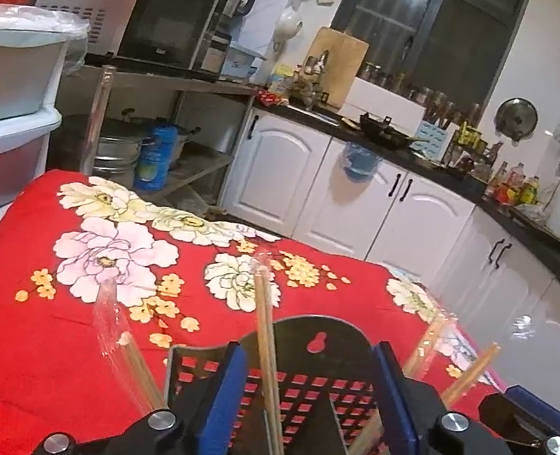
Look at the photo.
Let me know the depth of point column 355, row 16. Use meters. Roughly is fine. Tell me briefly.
I'd say 2.2 meters.
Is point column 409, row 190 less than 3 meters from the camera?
Yes
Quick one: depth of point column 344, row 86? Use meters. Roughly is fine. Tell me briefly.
It's roughly 2.1 meters from the lens.
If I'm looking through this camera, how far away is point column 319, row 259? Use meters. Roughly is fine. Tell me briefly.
0.6 meters from the camera.
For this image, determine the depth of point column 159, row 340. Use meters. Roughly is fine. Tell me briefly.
Maybe 0.4 meters.
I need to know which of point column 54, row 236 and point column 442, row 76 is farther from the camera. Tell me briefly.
The farther one is point column 442, row 76.
